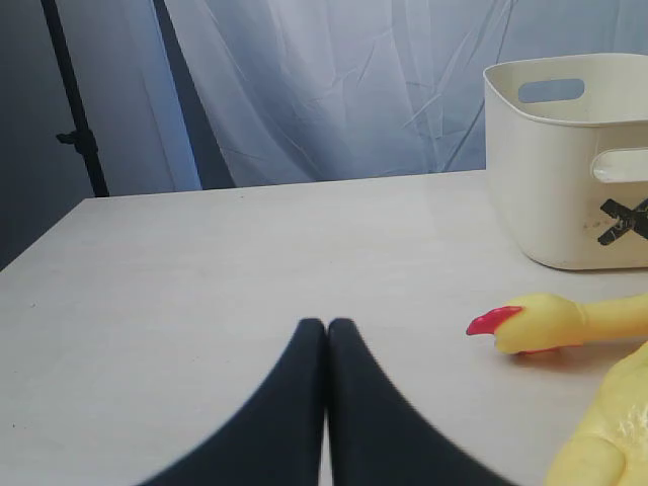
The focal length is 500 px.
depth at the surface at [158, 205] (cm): 70.8
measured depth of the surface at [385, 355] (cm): 39.2
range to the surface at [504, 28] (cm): 73.9
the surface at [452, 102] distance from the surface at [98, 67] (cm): 66.3
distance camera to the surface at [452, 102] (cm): 80.8
